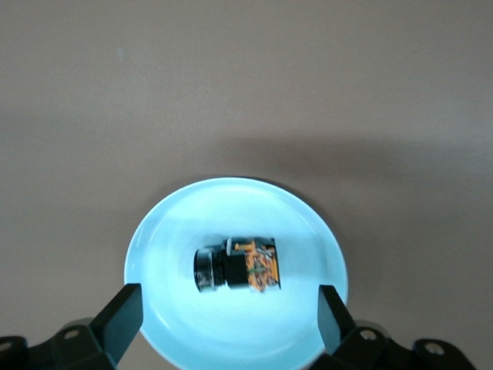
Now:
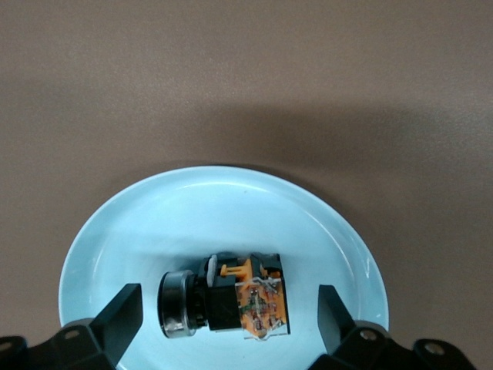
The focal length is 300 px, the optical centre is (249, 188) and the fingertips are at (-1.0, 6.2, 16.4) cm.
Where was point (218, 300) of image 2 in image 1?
[233, 265]
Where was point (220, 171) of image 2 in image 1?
[234, 181]
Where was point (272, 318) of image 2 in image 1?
[269, 278]
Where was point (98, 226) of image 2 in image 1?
[154, 216]
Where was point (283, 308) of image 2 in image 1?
[276, 271]
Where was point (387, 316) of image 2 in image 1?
[347, 282]
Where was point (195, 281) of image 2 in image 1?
[217, 254]
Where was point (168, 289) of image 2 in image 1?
[200, 258]
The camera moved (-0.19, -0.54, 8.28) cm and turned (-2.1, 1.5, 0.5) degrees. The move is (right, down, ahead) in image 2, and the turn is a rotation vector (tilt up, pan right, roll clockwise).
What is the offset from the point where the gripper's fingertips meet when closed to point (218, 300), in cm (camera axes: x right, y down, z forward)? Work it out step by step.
Same point in image 1: (233, 265)
Lens distortion: small
With the camera's turn undone = (233, 265) rotated by (2.1, -1.5, -0.5) degrees = (226, 254)
Shift in y = 254 − 300 = -46 px
Pixels from centre = 254 − 188 = 66 px
Depth = (focal length × move down − pixels from centre × move ahead) / shift = (300 × (-0.54) − 66 × 8.28) / (-46) = (-162 − 546.48) / (-46) = -708.48 / (-46) = 15.4 cm
Right of the camera = (x − centre x) × depth / focal length = (218 − 249) × 15.4 / 300 = -1.6 cm
Down from the camera = (y − centre y) × depth / focal length = (300 − 188) × 15.4 / 300 = 5.7 cm
From the fingertips = (right, down, depth) − fingertips = (-1.6, 5.7, 15.4) − (-1.0, 6.2, 16.4) = (-0.6, -0.5, -1.0) cm
Between the fingers? yes
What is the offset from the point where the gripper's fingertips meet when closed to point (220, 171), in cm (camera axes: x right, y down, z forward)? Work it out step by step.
Same point in image 1: (234, 181)
Lens distortion: small
With the camera's turn undone = (234, 181) rotated by (2.1, -1.5, -0.5) degrees = (226, 170)
Shift in x = 226 − 220 = 6 px, too small to triangulate
Depth by eye ≈ 15.4 cm
Right of the camera = (x − centre x) × depth / focal length = (220 − 249) × 15.4 / 300 = -1.5 cm
Down from the camera = (y − centre y) × depth / focal length = (171 − 188) × 15.4 / 300 = -0.9 cm
From the fingertips = (right, down, depth) − fingertips = (-1.5, -0.9, 15.4) − (-1.0, 6.2, 16.4) = (-0.5, -7.1, -1.0) cm
Between the fingers? no
